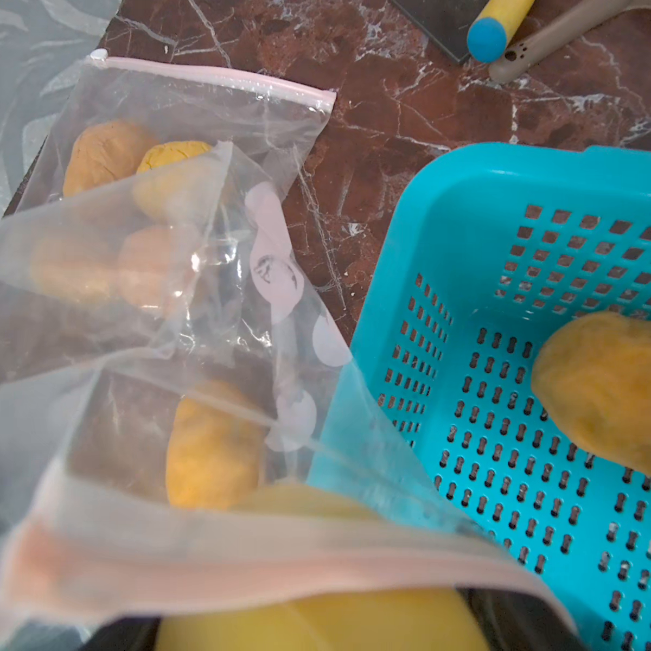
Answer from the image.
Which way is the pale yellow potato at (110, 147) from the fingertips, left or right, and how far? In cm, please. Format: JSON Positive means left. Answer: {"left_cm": 17.8}
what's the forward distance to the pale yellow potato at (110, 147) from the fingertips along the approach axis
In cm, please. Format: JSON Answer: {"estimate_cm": 25.5}
